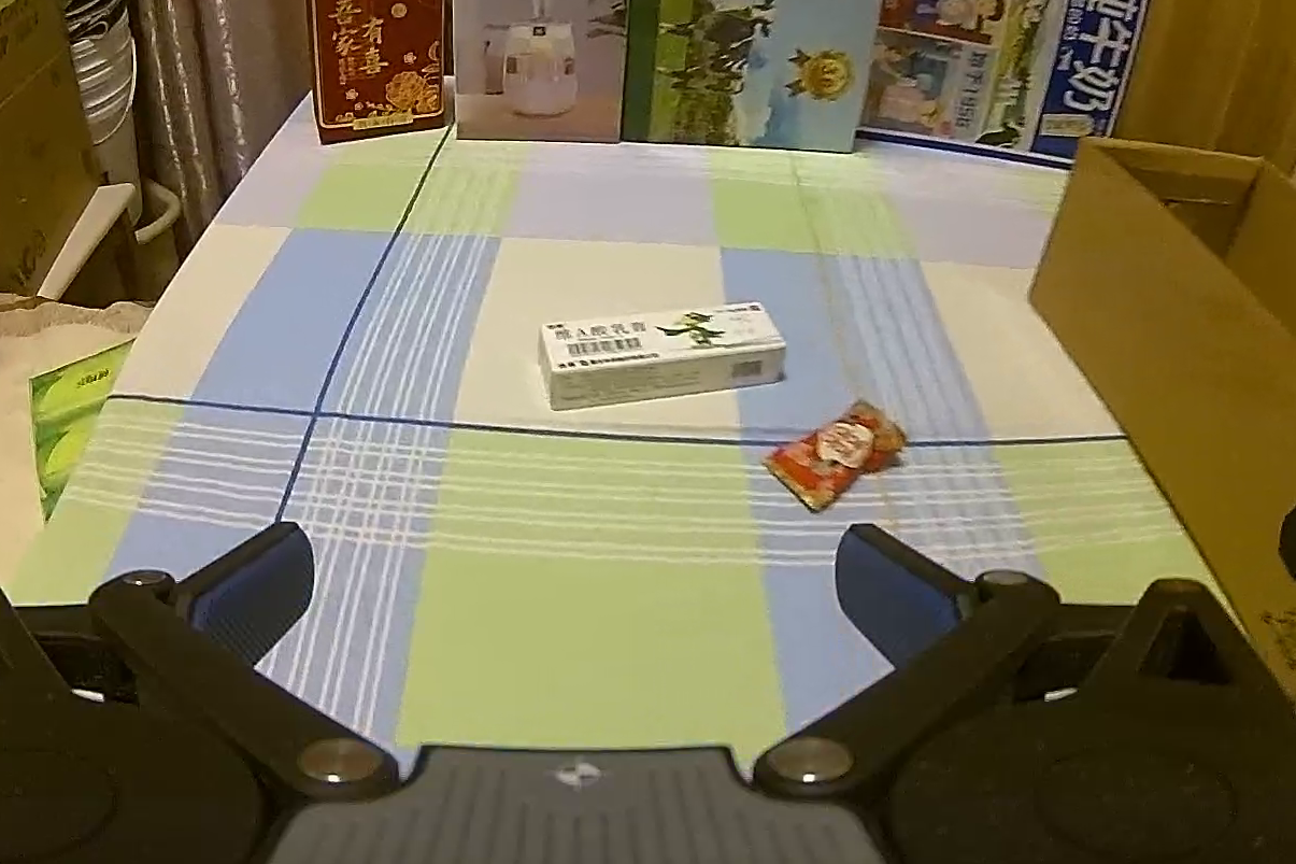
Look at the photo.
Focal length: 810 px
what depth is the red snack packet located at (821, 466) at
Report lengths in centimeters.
About 37 centimeters.
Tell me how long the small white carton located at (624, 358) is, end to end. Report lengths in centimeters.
About 13 centimeters.
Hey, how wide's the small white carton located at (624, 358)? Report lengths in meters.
About 0.05 meters.
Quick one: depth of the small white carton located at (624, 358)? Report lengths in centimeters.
About 40 centimeters.
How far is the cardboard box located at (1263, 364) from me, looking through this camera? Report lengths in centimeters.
About 28 centimeters.
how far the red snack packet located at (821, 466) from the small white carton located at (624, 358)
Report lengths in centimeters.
About 11 centimeters.
